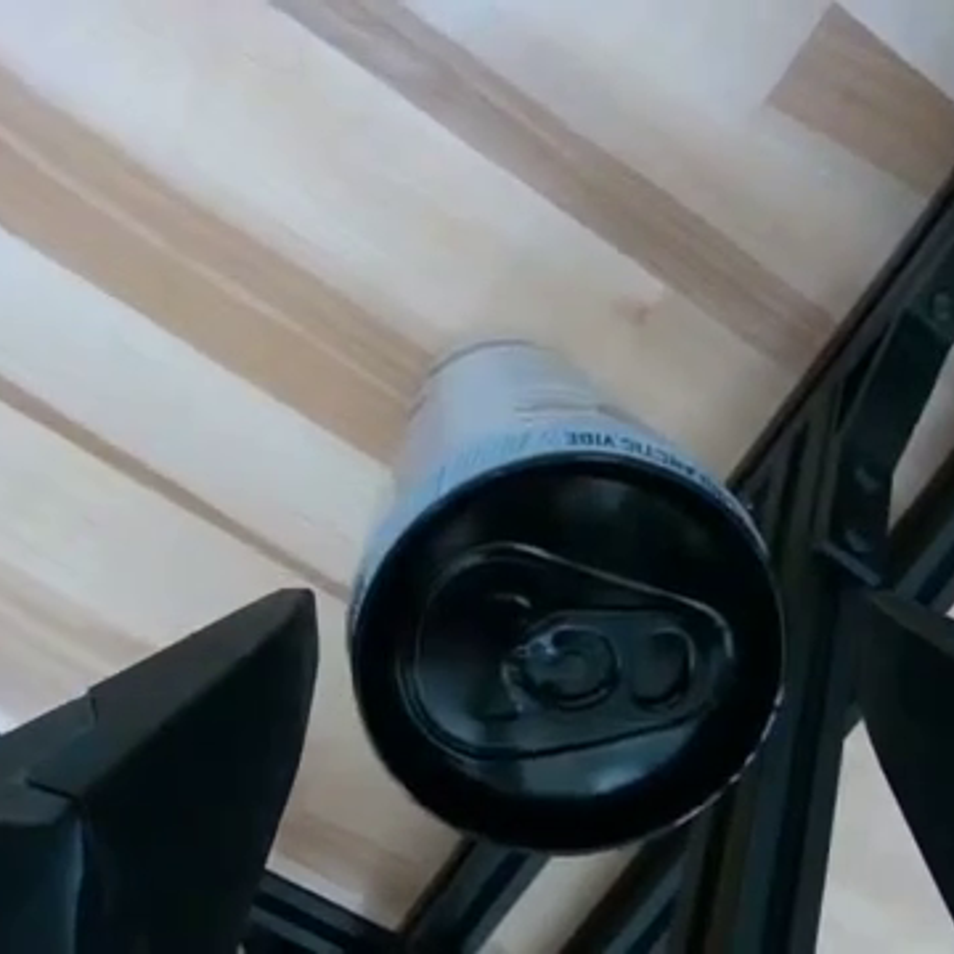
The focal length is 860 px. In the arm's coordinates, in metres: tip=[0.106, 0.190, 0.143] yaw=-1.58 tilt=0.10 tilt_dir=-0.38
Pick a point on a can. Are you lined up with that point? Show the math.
Can: pixel (571, 634)
Going straight down, the gripper lands at: (591, 627)
Offset right in the image ≈ -0.003 m
Offset up in the image ≈ 0.000 m
Image right, in the arm's axes = (cos(yaw), sin(yaw)) = (cos(-1.58), sin(-1.58)) = (-0.009, -1.000)
Image up, in the arm's axes = (-sin(yaw), cos(yaw)) = (1.000, -0.009)
Move = offset right × image right + offset up × image up = -0.003 × (-0.009, -1.000) + 0.000 × (1.000, -0.009) = (0.000, 0.003) m
Goal = tip + move = (0.106, 0.190) + (0.000, 0.003) = (0.106, 0.193) m
Distance to move = √(0.000² + 0.003²) = 0.003 m
Lined up (within 0.02 m)? 0.003 < 0.02, so yes
